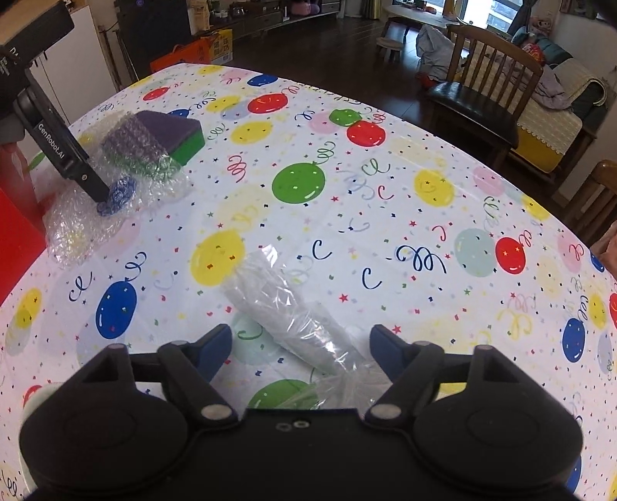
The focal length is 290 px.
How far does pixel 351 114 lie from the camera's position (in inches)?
12.10

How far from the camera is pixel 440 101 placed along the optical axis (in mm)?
936

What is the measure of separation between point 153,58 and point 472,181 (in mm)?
2226

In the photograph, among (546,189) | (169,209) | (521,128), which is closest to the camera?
(169,209)

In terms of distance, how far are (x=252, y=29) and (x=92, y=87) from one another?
1622 mm

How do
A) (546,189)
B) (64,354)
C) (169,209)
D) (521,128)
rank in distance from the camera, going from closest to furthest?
(64,354) → (169,209) → (521,128) → (546,189)

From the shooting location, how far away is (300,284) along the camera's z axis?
203 mm

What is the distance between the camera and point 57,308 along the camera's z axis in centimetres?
18.5

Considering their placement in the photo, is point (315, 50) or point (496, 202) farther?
point (315, 50)

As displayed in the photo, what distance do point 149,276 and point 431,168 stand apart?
0.282 m

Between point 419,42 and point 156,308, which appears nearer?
point 156,308

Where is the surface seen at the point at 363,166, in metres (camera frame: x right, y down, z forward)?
(0.057, -0.094, 0.262)

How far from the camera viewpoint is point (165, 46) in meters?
1.466

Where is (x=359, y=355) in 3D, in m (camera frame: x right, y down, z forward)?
(0.032, 0.053, 0.158)

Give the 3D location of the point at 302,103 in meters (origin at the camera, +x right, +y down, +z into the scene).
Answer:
(-0.002, -0.199, 0.319)

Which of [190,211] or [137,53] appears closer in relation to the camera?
[190,211]

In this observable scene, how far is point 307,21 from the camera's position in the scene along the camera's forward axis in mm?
2677

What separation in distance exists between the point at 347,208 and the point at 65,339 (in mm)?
266

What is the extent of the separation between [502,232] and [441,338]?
13.4 centimetres

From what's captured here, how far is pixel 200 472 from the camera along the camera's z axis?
0.038 m

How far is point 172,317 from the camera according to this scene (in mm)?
188

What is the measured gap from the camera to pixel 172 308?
19.1 cm

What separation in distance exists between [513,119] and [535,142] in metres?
0.263
